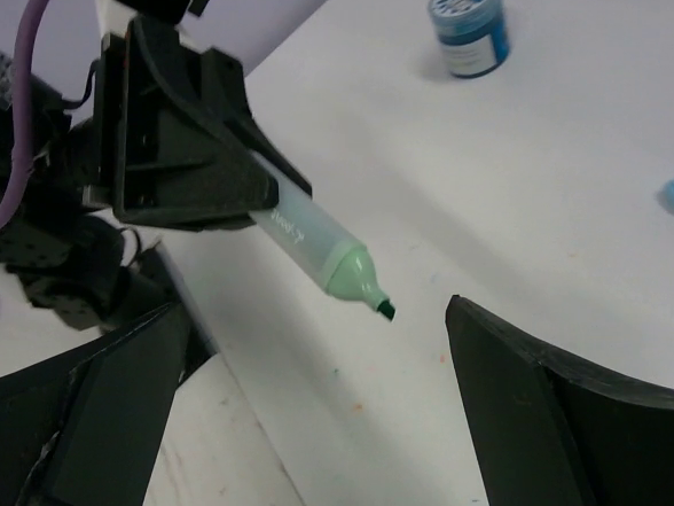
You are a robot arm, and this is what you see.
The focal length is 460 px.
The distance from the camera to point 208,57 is 0.24 metres.
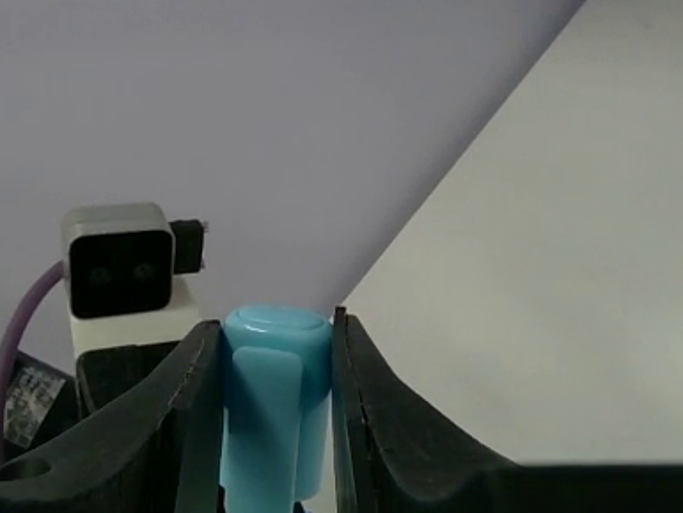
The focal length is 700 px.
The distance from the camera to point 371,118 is 0.76 metres.
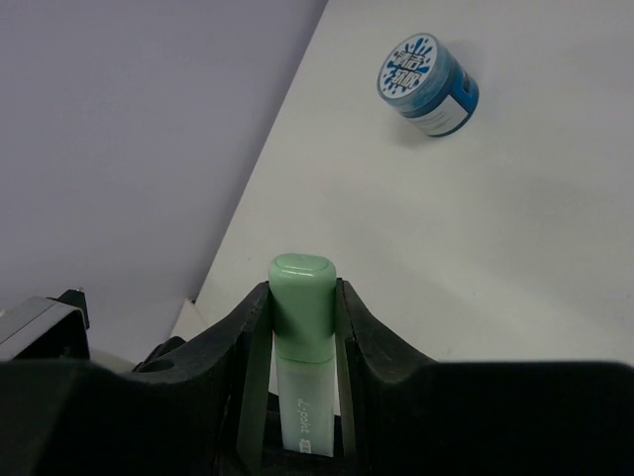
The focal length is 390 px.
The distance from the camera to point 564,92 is 0.30 metres.
